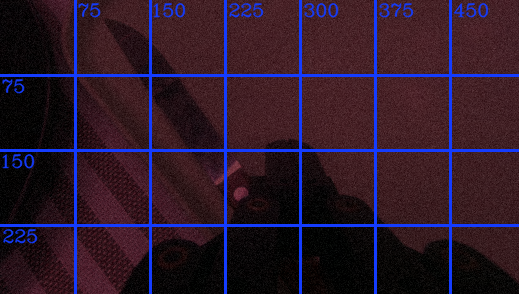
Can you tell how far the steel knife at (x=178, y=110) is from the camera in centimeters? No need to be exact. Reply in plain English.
I'd estimate 12 centimetres.
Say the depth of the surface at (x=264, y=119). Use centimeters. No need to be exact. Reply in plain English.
About 12 centimetres from the camera.
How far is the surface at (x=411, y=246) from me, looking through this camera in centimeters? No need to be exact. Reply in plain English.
The camera is 10 centimetres from the surface at (x=411, y=246).
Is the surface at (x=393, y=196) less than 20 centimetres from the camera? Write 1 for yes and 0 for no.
1
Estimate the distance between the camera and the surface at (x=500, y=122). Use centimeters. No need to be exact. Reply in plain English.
I'd say 11 centimetres.
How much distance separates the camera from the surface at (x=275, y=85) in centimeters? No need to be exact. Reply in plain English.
Roughly 12 centimetres.
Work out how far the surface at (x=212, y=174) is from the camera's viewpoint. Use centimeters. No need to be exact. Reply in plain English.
Depth: 11 centimetres.
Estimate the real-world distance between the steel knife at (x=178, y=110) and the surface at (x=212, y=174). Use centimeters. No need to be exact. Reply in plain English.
Roughly 3 centimetres.
